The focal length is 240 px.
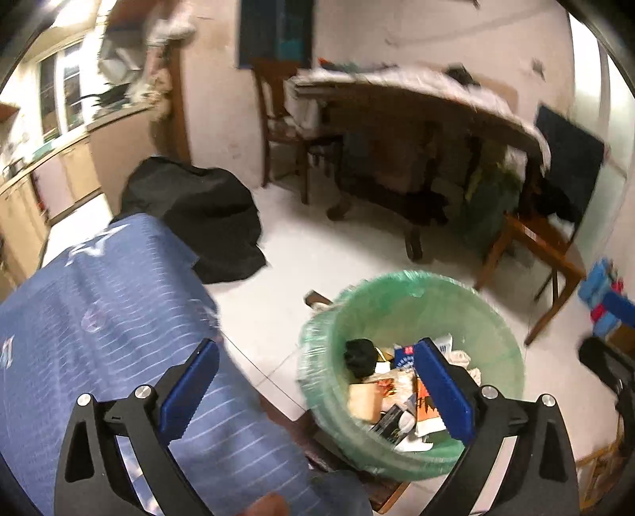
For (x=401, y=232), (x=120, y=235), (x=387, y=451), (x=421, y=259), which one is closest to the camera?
(x=387, y=451)

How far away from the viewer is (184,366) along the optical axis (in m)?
0.08

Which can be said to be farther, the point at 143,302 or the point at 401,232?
the point at 401,232

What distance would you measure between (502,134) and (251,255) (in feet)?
3.32

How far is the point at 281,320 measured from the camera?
0.83 metres

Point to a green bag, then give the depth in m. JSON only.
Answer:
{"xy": [495, 329], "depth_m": 0.246}

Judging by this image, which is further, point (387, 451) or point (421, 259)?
point (421, 259)

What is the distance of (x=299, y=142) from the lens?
1.24m

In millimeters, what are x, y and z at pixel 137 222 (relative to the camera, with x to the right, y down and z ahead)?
(-307, -85, 328)

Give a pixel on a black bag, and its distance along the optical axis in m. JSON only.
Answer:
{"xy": [198, 210], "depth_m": 0.953}

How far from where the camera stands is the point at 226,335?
773 millimetres

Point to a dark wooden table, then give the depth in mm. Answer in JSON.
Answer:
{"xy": [417, 131], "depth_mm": 644}

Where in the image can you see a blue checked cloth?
[99,317]

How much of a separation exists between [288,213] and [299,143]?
0.41 m

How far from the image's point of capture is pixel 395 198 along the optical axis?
1.13m

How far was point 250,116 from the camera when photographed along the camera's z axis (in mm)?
1304

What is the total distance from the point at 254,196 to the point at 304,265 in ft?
2.55

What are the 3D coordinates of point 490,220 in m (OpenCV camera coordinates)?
(0.966, -0.284, 1.090)

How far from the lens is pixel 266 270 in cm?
101.4

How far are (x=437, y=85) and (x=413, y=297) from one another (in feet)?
2.97

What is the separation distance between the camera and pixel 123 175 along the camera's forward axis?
3.464ft
